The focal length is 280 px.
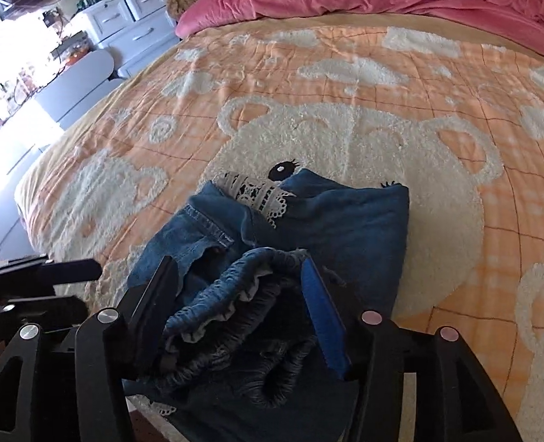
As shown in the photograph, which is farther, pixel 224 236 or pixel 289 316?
pixel 224 236

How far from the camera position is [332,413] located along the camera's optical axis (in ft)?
0.450

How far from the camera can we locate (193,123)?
0.390 metres

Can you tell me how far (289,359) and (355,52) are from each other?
1.556 ft

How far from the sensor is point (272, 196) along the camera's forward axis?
0.223 meters

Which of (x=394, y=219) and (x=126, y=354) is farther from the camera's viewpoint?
(x=394, y=219)

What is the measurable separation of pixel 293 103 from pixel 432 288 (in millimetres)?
290

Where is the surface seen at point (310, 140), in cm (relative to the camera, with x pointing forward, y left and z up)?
(30.4, -4.4, 8.9)

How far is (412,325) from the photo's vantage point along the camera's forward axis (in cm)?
16.7

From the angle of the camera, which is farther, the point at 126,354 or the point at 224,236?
the point at 224,236

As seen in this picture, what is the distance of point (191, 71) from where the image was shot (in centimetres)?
49.8

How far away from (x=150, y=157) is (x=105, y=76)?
117.4 cm

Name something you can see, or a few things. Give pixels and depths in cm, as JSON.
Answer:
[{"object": "cluttered dresser", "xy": [129, 20], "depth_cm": 109.5}, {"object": "orange bear-patterned blanket", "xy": [373, 87], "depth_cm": 33.5}, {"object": "gathered elastic waistband", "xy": [232, 314], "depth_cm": 13.5}]

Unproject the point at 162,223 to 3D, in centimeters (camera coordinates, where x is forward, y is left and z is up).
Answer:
(27.9, 11.5, -0.4)

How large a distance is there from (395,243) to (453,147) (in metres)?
0.156

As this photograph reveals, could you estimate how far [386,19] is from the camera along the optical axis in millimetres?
513

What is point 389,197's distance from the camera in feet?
0.642

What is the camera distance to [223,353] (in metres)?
0.130
